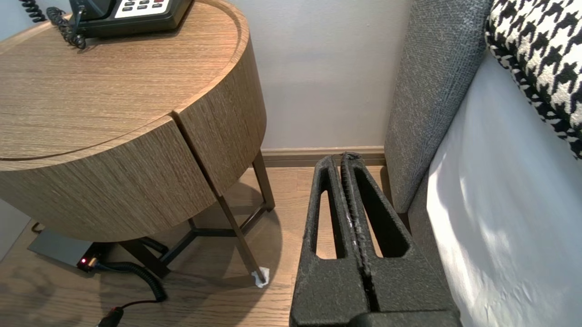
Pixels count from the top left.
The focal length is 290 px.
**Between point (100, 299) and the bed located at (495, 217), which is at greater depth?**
point (100, 299)

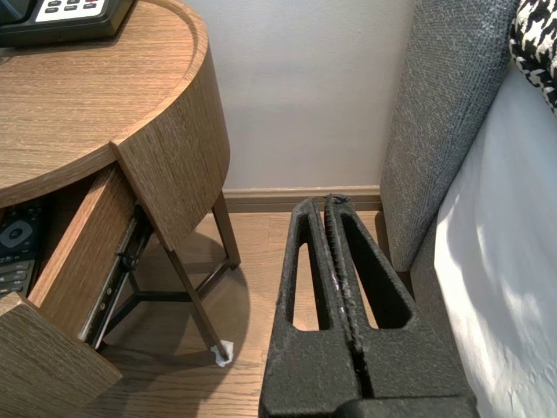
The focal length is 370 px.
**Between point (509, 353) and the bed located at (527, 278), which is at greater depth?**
point (509, 353)

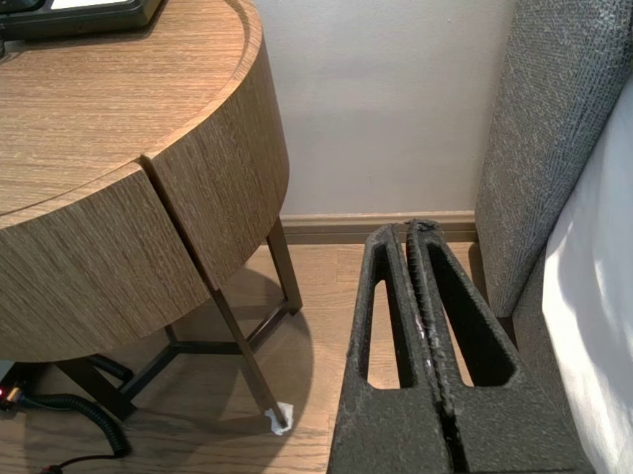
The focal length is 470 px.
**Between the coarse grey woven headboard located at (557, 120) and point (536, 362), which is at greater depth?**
point (536, 362)

